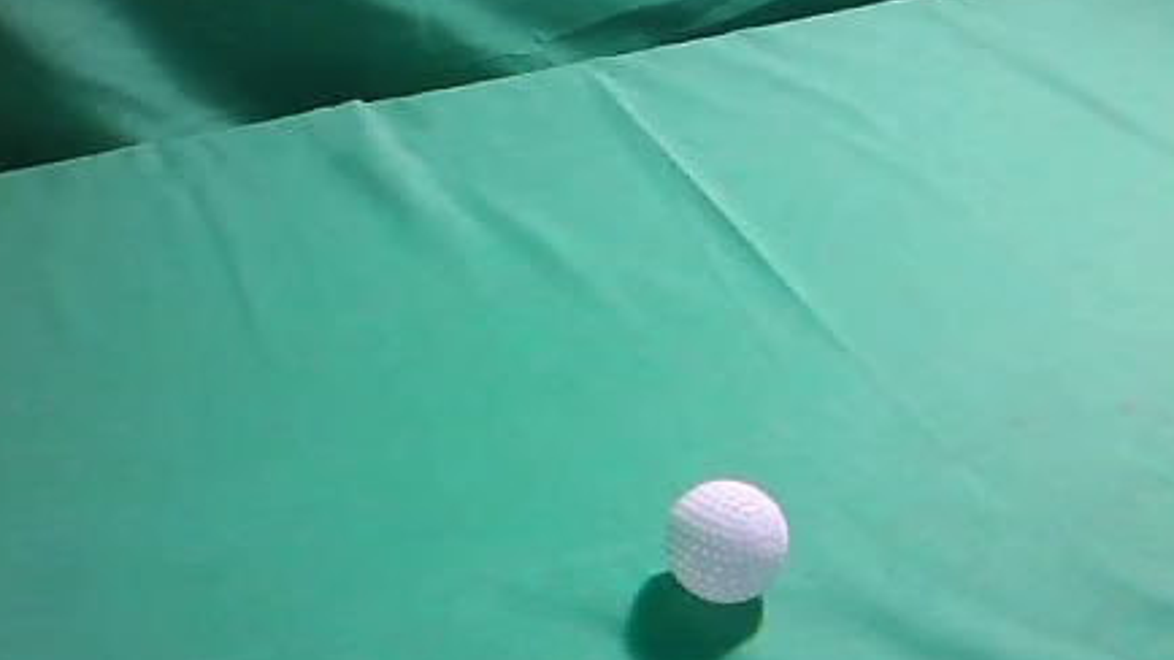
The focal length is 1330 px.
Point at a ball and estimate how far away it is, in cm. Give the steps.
Position in the image: (726, 523)
Opposite edges: (666, 540), (788, 540)
Size in the image = 788 − 666 = 122 px
Actual size ≈ 3.8 cm
Depth = focal length × actual size ÷ size in the image = 1330 × 3.8 ÷ 122 = 41.4 cm
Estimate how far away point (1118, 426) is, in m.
0.501
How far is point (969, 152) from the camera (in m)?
0.662
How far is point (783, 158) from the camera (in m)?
0.664
